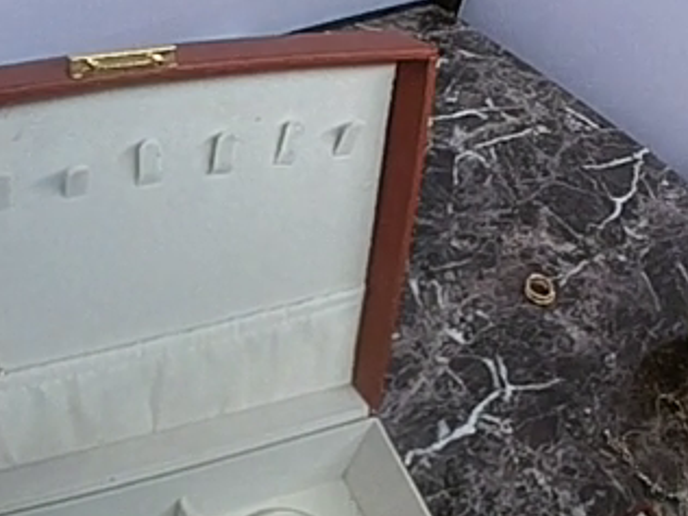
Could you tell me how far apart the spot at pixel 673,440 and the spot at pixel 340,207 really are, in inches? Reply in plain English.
Measured in 3D, the distance from the spot at pixel 673,440 to the spot at pixel 340,207 is 12.4 inches.
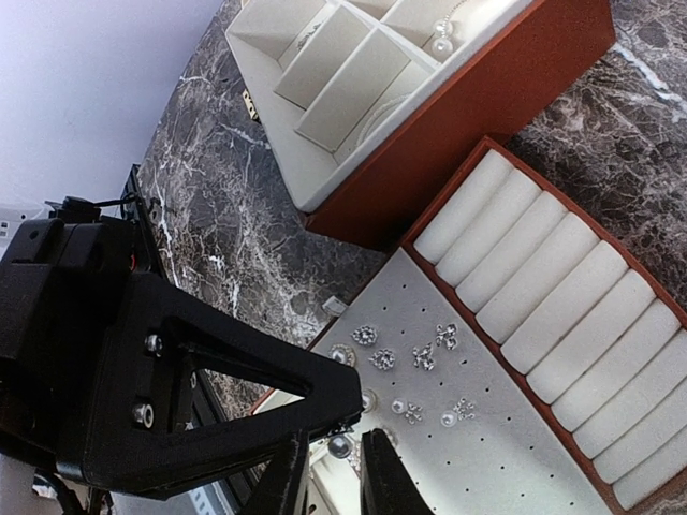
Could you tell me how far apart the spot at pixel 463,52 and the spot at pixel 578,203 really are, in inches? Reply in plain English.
Measured in 3D, the distance from the spot at pixel 463,52 to the spot at pixel 578,203 is 3.1 inches.
